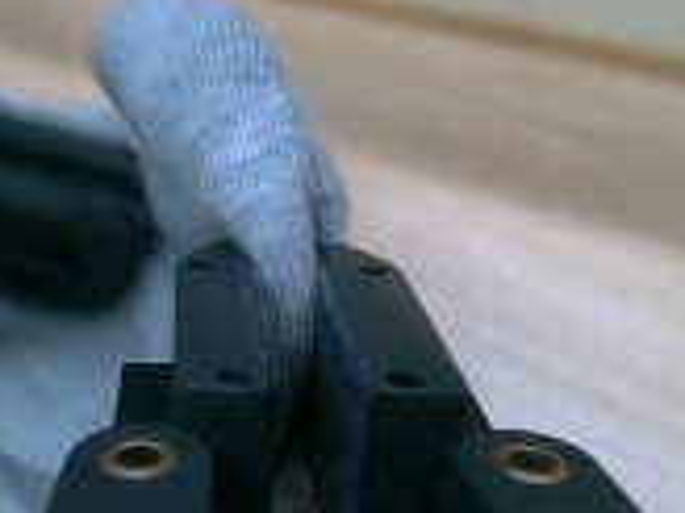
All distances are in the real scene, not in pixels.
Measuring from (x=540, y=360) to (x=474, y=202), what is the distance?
3.7 centimetres

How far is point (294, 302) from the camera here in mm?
94

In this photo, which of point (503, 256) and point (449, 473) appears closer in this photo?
point (449, 473)

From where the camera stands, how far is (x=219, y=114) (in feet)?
0.312

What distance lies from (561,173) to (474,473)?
0.116 metres

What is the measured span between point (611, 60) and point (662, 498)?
0.310 ft

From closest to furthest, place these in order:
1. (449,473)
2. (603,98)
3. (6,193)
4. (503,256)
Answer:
(449,473), (6,193), (503,256), (603,98)

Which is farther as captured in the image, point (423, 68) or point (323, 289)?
point (423, 68)

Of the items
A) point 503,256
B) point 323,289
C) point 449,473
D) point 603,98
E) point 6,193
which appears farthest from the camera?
point 603,98

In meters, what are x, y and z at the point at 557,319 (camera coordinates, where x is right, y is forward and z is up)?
(0.035, 0.156, -0.010)

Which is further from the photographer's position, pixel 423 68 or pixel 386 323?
pixel 423 68

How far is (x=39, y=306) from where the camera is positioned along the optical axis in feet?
0.484

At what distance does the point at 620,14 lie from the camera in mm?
181

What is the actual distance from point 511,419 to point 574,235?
0.128 ft

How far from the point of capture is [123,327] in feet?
0.513

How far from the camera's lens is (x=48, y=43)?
232 mm

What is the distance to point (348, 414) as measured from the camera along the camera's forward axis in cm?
7.9

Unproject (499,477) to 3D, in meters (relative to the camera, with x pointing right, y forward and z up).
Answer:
(0.011, 0.069, -0.016)

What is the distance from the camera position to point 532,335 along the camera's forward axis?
0.154m

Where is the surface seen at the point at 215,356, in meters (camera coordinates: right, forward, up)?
(-0.011, 0.077, -0.009)

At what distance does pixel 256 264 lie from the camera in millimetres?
94

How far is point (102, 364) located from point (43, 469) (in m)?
0.021
